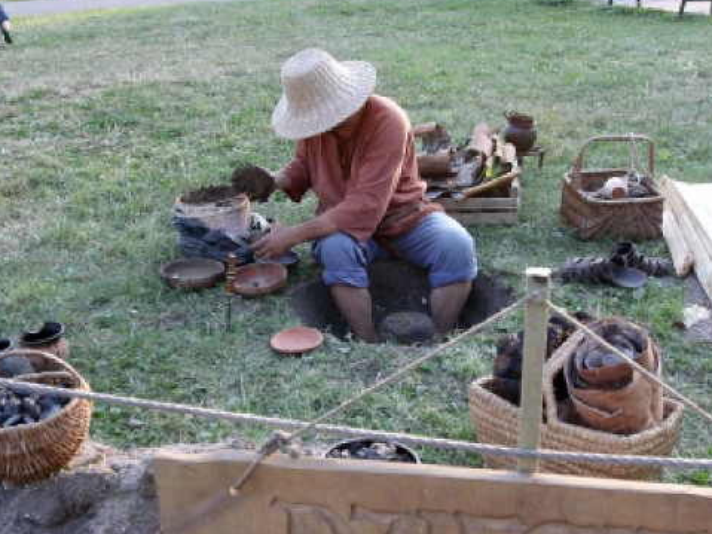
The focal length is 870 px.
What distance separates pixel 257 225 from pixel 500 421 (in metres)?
2.69

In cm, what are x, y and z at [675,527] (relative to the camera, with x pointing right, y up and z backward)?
(70, -57, -188)

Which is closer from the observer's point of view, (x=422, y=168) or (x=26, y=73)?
(x=422, y=168)

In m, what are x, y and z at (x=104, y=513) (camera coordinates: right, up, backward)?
(-0.87, -0.85, -2.92)

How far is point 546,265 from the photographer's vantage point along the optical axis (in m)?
5.08

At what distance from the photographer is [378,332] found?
4817 millimetres

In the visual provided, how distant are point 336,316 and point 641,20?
11191 millimetres

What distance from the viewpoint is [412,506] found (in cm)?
197

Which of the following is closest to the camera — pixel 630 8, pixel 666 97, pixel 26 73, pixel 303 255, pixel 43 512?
pixel 43 512

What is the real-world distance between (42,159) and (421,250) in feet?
14.3

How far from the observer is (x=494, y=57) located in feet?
38.2

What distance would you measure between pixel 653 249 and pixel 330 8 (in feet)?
43.5

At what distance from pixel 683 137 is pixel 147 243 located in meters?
4.69

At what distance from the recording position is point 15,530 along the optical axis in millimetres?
2870

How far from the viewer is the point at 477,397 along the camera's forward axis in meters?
3.09

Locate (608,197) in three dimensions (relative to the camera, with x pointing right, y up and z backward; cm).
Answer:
(160, 44, -555)

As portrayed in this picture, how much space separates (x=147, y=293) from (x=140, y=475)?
204cm

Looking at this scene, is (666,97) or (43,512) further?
(666,97)

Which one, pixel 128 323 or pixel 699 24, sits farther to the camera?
pixel 699 24

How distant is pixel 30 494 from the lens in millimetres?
2942

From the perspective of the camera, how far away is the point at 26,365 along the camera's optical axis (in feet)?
10.7

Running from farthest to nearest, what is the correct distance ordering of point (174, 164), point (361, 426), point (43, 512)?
point (174, 164)
point (361, 426)
point (43, 512)

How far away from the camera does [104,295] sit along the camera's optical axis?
4.96m
